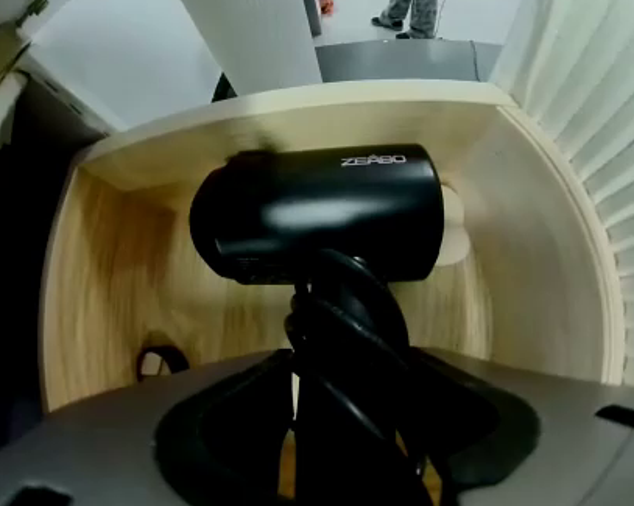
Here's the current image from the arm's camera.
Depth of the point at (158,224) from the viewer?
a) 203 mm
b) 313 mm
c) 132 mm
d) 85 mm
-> a
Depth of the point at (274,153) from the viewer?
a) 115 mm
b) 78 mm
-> a
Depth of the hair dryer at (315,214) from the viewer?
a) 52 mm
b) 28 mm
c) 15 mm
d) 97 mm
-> d
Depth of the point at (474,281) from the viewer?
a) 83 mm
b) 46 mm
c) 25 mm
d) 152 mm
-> d
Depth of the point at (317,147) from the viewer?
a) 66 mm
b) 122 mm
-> b
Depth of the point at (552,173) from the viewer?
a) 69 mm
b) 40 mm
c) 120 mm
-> a
